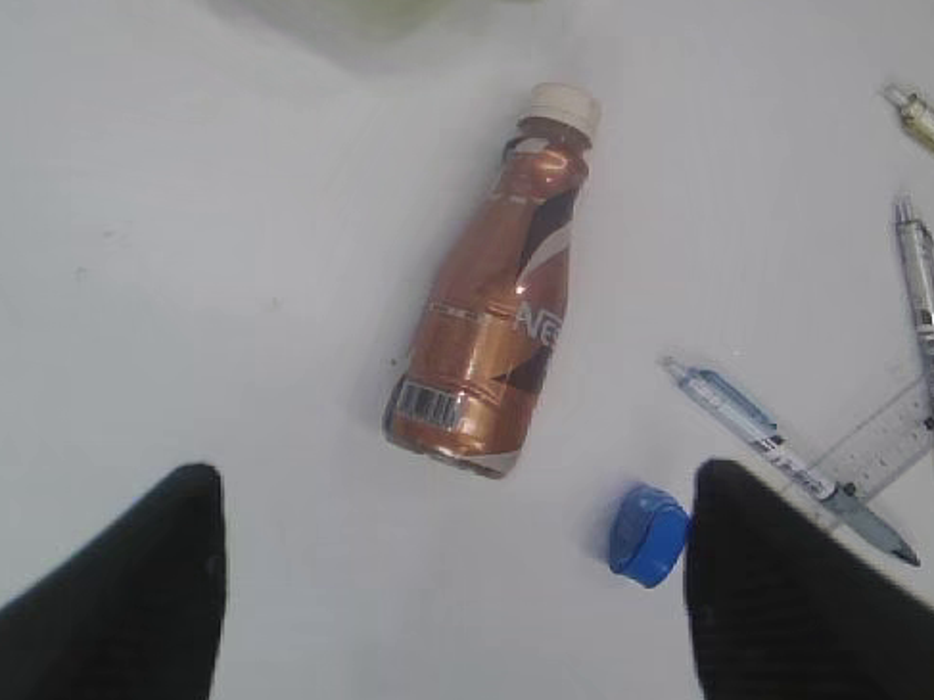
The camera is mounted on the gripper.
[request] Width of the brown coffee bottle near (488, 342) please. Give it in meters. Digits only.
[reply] 0.052
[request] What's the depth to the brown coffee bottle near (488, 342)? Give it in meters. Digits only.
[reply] 0.364
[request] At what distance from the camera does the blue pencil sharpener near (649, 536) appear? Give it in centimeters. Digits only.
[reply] 38.8
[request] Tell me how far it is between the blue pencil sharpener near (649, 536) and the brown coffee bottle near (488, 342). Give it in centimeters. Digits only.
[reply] 10.8
